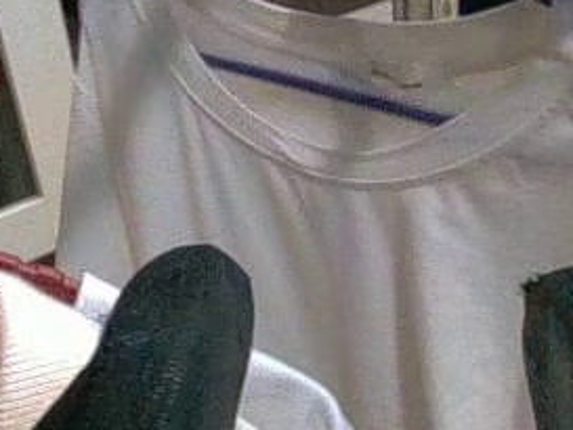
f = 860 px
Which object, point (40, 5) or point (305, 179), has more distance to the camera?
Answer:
point (40, 5)
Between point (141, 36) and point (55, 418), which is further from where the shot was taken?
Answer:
point (141, 36)
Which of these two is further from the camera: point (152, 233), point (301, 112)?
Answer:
point (152, 233)
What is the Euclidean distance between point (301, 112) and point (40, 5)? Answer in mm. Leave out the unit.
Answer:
530
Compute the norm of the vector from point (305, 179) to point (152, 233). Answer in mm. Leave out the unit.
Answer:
112
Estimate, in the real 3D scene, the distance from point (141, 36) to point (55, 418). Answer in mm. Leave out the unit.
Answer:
377
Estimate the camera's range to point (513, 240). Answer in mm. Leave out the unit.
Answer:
346
